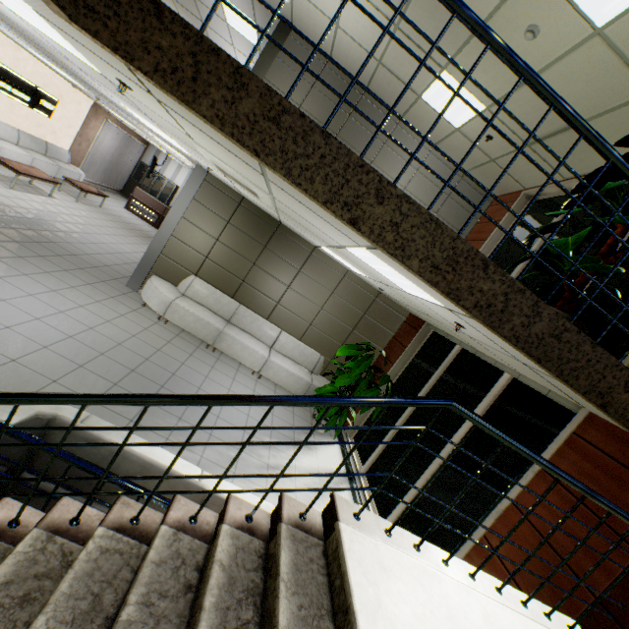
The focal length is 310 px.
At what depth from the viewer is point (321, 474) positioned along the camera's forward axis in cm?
193

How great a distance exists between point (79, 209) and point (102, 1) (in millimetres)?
11665

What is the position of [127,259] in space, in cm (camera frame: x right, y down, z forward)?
(-540, -157, 907)

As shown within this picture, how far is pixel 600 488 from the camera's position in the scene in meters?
2.88

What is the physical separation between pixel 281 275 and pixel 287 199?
15.8 feet

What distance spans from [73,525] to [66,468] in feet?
1.68

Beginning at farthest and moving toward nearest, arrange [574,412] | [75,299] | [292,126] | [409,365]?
1. [409,365]
2. [75,299]
3. [574,412]
4. [292,126]

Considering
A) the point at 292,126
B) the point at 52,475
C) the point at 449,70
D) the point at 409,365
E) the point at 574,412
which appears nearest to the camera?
the point at 292,126

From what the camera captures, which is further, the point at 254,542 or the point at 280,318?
the point at 280,318

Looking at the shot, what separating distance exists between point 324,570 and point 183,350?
17.8 feet

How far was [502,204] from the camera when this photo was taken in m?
1.89

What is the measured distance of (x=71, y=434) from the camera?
216cm

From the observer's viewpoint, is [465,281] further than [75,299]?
No

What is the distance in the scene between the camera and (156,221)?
15.2m

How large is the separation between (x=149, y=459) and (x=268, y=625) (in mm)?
1343

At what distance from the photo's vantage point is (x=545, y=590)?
2.81 metres

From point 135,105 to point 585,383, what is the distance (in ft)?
17.5

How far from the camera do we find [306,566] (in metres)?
1.69

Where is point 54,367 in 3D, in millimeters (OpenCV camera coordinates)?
(-3313, 670, 4008)

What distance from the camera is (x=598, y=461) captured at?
301 centimetres

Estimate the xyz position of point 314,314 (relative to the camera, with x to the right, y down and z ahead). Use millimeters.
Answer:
(-13, 13, 8000)

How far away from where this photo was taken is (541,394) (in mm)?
4074

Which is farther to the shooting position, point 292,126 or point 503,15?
point 503,15
